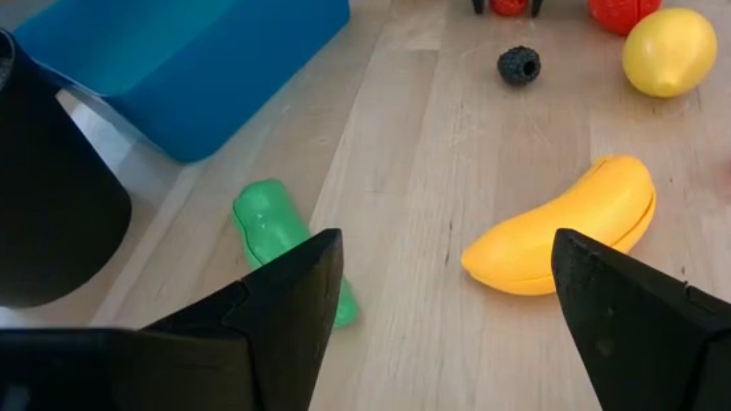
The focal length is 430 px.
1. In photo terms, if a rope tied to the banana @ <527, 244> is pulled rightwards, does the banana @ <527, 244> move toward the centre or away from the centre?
Away from the centre
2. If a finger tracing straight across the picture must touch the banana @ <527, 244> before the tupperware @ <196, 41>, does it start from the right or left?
Right
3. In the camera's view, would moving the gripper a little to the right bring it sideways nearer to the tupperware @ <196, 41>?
No
